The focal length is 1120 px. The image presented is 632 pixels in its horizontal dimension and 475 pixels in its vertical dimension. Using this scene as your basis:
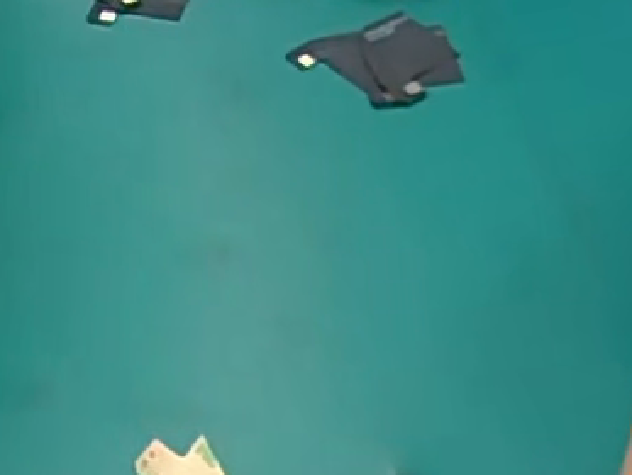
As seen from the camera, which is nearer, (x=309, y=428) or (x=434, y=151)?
(x=309, y=428)

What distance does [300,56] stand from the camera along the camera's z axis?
36.6cm

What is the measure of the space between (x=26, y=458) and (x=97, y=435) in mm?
18

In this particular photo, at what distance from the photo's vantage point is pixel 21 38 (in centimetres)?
36.9

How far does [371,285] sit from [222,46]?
0.105 meters

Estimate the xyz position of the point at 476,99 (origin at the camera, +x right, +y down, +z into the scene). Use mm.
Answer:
(50, -44, 357)

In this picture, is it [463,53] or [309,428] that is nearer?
[309,428]

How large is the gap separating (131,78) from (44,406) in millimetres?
126

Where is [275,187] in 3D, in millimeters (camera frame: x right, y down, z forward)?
(-12, -15, 336)

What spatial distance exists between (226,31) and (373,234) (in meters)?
0.097

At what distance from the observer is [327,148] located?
0.345 meters

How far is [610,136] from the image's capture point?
1.144 feet

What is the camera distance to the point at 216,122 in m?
0.350

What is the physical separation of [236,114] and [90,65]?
0.055 m

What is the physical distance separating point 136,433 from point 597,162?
162 mm

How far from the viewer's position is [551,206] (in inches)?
13.24

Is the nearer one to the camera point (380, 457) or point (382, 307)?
point (380, 457)

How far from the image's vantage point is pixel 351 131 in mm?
348

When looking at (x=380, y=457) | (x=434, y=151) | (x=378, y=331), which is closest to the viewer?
(x=380, y=457)

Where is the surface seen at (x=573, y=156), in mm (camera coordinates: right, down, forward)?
(76, -24, 345)

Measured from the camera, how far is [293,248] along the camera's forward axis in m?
0.321

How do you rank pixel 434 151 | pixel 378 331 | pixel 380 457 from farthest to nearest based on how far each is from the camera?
1. pixel 434 151
2. pixel 378 331
3. pixel 380 457

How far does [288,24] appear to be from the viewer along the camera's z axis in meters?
0.379
